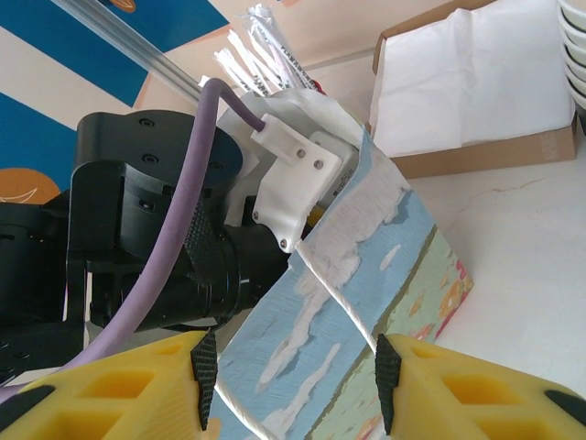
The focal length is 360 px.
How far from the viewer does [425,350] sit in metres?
0.079

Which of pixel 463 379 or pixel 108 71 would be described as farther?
pixel 108 71

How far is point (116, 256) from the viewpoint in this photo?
0.166 metres

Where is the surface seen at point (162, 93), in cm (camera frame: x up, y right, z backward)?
(30.6, -31.2, -86.9)

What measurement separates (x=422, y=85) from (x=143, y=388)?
454 millimetres

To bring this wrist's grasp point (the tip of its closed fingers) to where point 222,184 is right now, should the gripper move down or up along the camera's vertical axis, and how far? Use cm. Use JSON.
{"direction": "up", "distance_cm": 4.8}

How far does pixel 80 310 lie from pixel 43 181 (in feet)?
2.195

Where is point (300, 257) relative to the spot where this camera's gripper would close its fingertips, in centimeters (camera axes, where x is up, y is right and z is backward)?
(1.6, 0.3, -7.4)

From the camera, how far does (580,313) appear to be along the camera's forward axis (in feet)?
0.985

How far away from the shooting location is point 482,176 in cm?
39.5

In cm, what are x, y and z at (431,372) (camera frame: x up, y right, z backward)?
(-2.9, 2.7, -6.9)

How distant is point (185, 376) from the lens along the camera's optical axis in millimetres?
71

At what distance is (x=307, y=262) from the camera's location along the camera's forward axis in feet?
0.555

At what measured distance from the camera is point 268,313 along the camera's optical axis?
0.541ft

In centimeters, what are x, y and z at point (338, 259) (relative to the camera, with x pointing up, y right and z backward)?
(-2.0, 2.4, -18.4)

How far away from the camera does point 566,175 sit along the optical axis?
0.344 meters

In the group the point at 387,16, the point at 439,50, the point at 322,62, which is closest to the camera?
the point at 439,50

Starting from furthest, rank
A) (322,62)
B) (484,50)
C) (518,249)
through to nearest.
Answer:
(322,62) > (484,50) > (518,249)

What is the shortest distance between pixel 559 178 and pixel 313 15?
0.430 metres

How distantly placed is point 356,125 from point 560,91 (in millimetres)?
278

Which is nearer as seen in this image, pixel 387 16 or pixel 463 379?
pixel 463 379

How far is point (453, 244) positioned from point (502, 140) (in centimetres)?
11.4

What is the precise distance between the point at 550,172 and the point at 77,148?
40.3 centimetres

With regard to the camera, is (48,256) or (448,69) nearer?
(48,256)

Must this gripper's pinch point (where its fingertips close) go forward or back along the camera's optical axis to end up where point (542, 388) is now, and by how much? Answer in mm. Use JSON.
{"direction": "back", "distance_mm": 30}

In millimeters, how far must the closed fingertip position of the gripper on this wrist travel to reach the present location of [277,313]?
76

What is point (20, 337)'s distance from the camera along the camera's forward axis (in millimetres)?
156
